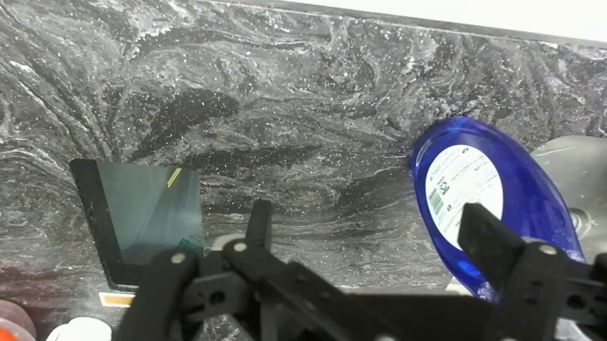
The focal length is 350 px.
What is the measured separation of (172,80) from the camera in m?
0.338

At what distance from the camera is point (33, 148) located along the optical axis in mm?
387

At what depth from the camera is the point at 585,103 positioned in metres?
0.352

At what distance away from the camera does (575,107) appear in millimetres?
355

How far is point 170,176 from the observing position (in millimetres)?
411

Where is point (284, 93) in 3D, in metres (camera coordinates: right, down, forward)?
(-0.019, -0.078, 0.345)

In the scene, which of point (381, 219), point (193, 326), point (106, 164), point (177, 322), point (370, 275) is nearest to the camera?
point (177, 322)

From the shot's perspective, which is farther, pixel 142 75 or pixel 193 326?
pixel 142 75

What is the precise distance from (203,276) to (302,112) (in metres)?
0.268

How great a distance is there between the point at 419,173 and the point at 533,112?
13.6 cm

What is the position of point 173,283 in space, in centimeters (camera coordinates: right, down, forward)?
(-3.6, 3.0, 9.5)

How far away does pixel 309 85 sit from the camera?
340 millimetres

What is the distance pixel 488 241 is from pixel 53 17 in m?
0.372

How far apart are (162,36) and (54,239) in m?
0.345

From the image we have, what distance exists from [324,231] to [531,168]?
265 mm

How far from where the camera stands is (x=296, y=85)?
340 millimetres

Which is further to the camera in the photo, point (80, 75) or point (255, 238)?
point (80, 75)

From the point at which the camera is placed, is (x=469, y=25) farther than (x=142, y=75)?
No

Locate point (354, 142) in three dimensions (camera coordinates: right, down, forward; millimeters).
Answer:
(56, -32, 380)

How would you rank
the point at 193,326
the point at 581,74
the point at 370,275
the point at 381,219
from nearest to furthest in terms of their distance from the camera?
the point at 193,326, the point at 581,74, the point at 381,219, the point at 370,275

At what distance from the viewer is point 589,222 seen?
1.485ft

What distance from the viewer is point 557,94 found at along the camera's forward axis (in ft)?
1.136

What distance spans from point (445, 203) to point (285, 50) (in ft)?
0.649
